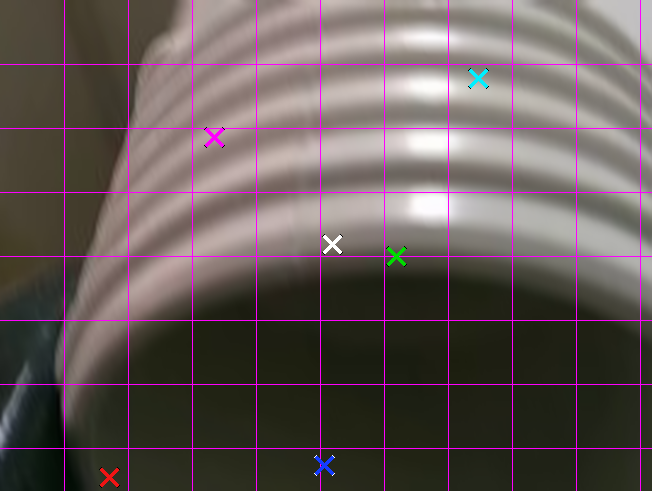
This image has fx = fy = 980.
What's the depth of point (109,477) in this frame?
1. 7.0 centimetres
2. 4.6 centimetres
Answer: 1
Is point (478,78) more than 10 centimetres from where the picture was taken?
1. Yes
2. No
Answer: 2
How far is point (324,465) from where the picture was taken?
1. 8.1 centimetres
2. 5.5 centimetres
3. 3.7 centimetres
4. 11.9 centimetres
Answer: 1
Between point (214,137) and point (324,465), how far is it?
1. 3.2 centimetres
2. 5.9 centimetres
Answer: 1
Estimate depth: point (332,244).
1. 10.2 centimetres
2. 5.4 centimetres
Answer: 2
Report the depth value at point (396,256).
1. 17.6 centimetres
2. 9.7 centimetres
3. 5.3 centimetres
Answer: 3
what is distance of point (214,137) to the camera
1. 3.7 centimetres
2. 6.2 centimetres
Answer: 2
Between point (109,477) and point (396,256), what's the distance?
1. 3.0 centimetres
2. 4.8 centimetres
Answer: 1
